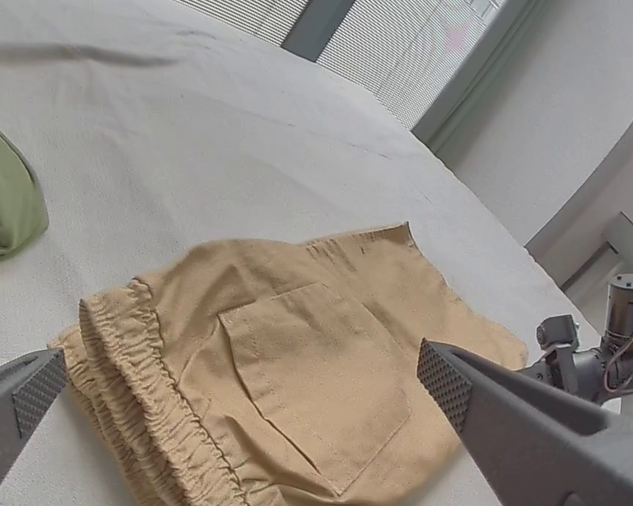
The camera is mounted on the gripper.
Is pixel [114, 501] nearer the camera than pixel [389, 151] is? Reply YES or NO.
YES
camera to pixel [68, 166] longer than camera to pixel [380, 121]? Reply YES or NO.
NO
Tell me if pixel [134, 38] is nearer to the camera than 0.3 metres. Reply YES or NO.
NO
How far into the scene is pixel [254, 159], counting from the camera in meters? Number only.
0.462
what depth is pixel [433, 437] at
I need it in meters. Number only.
0.273
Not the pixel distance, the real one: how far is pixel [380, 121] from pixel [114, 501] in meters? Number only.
1.226
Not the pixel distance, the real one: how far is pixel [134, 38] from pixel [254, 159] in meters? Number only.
0.312
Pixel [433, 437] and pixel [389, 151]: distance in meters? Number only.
0.794
